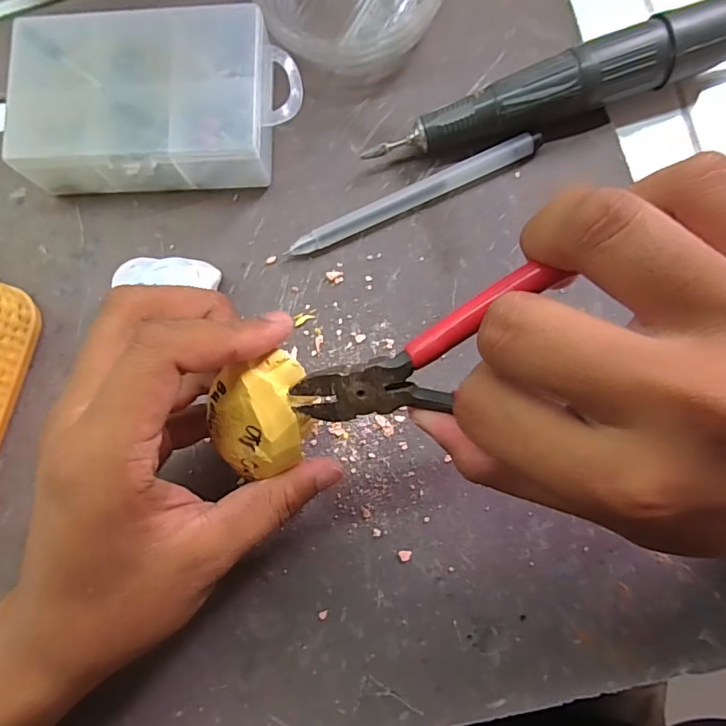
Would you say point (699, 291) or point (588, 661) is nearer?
point (699, 291)

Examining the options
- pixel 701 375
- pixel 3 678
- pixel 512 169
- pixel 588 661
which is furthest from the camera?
pixel 512 169

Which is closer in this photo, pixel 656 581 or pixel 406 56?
pixel 656 581

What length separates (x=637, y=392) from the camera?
11.3 centimetres

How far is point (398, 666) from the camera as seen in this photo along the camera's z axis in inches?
8.56

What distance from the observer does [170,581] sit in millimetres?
163

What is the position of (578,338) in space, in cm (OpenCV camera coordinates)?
(5.0, -0.5, 11.9)

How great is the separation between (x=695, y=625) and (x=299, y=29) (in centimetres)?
33.1

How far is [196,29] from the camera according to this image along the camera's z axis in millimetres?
246

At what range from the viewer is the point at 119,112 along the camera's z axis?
0.247 meters

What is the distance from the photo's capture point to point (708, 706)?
35.99 inches

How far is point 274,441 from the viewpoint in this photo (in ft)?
0.587

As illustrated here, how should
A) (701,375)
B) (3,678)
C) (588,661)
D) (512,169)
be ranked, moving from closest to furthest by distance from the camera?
1. (701,375)
2. (3,678)
3. (588,661)
4. (512,169)

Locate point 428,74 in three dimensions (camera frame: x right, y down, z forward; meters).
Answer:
(0.032, -0.141, 0.267)

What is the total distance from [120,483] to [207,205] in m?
0.163

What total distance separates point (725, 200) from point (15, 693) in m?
0.248

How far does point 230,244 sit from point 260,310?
1.50 inches

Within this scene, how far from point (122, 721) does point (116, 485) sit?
15.4 cm

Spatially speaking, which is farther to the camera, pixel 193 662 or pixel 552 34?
pixel 552 34

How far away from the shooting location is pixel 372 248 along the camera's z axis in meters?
0.253

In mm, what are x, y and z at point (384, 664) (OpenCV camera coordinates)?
(10, 135, 218)

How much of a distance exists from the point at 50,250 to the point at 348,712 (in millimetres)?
265

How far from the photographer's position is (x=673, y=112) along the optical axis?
0.258 meters
